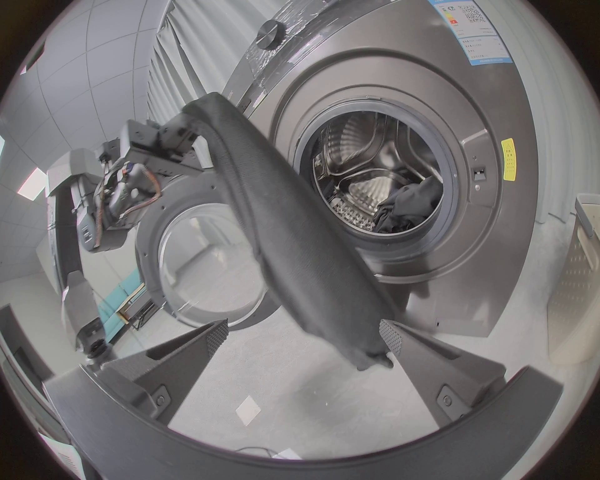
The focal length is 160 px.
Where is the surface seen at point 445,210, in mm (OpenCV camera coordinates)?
(231, -46, 203)

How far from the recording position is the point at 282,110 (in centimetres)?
27.0

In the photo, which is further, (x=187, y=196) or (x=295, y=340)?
(x=295, y=340)

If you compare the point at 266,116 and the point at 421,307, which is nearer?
the point at 266,116

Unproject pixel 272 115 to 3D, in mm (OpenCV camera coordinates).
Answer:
(-56, -254, 280)

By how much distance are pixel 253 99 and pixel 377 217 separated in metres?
0.44

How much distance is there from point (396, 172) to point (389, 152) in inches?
2.71

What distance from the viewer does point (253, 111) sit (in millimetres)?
295

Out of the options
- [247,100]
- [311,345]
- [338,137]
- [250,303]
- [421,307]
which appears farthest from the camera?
[311,345]

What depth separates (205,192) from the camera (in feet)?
1.09

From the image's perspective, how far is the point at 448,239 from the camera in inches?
8.76

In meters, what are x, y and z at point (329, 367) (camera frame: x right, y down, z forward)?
(0.098, 0.434, 0.456)

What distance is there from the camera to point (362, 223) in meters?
0.60

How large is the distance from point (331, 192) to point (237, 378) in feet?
2.93

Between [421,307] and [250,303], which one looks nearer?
[421,307]

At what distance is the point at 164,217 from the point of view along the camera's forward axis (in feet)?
1.02

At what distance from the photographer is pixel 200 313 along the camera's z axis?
37.1 cm

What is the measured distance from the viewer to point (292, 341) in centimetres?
61.8

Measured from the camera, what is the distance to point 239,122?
0.12 m

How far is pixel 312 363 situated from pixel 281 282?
0.51 metres

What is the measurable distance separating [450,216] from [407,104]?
0.18m

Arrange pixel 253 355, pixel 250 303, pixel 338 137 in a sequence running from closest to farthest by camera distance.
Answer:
pixel 250 303 < pixel 338 137 < pixel 253 355

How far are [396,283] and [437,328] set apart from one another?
22.2 cm
